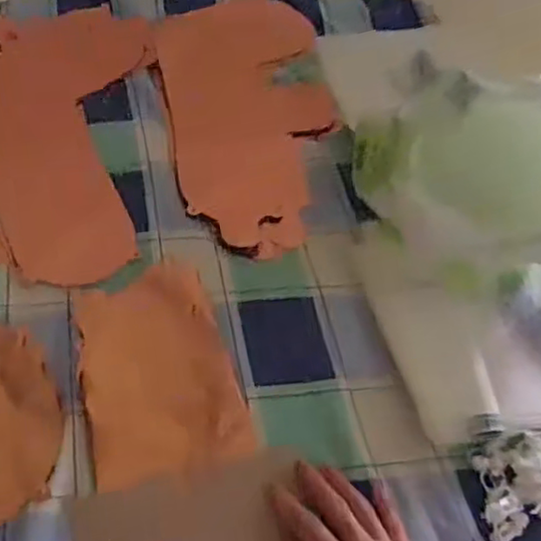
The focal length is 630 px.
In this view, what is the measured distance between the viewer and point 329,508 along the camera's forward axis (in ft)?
1.568

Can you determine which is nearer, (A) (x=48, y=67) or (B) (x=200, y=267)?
(B) (x=200, y=267)

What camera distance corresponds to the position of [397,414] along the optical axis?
56.1 cm

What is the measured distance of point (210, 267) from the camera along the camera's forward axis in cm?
61.6

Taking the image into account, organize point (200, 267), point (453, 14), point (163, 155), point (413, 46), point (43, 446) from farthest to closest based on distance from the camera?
1. point (453, 14)
2. point (413, 46)
3. point (163, 155)
4. point (200, 267)
5. point (43, 446)

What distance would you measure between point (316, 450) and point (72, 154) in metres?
0.402

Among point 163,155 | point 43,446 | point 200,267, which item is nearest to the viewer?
point 43,446

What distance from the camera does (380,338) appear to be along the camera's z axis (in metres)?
0.597

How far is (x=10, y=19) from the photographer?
0.799 m

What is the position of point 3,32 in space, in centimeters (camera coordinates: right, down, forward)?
(-34.6, -30.8, 77.9)

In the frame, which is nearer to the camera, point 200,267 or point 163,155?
point 200,267

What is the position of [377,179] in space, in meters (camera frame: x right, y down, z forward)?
(0.105, -0.093, 0.670)

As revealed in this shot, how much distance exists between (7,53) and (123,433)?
525mm

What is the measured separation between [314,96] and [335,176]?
0.146 m

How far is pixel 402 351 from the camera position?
0.591 m

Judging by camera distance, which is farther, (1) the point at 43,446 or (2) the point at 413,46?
(2) the point at 413,46

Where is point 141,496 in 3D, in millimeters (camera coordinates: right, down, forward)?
(-101, 174, 473)

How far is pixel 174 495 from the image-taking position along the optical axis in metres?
0.478

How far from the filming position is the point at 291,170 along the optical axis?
72.6cm

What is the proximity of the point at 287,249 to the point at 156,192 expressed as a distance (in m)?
0.151

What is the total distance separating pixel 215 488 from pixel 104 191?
0.326 m

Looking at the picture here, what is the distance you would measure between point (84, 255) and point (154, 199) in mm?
104

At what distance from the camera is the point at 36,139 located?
0.675 meters
